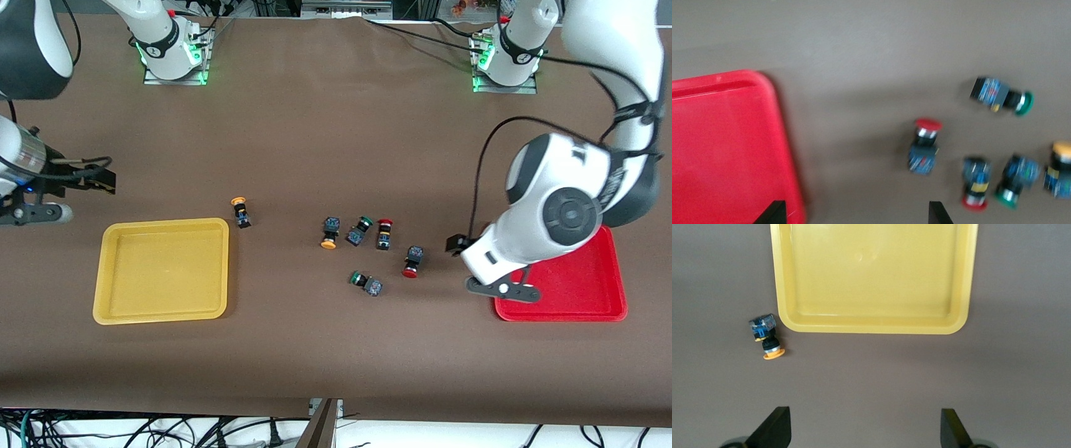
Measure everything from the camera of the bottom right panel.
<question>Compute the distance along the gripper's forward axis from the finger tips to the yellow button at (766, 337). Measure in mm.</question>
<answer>about 295mm</answer>
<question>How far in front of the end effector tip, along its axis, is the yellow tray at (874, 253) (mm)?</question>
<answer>about 301mm</answer>
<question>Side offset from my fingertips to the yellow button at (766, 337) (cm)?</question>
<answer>19.8cm to the left</answer>
